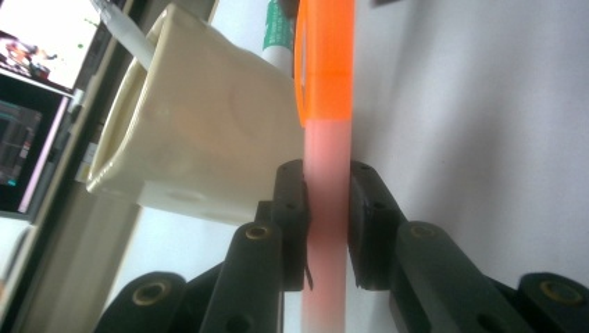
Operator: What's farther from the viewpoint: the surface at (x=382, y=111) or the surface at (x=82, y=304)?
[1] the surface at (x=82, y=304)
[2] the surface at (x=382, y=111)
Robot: [1]
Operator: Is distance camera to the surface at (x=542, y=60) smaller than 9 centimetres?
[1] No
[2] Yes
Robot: [1]
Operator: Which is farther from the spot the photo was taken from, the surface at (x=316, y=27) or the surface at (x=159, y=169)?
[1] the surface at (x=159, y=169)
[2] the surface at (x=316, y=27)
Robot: [1]
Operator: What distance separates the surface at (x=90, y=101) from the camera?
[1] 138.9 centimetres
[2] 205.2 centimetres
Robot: [1]
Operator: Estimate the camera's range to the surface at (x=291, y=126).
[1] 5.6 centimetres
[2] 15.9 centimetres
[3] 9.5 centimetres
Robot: [2]
